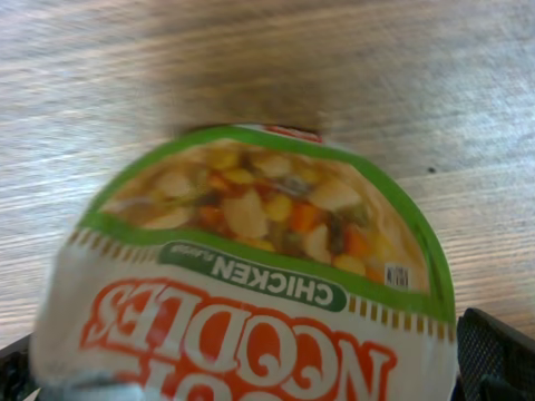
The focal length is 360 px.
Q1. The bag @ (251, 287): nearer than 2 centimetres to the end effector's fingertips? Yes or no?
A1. No

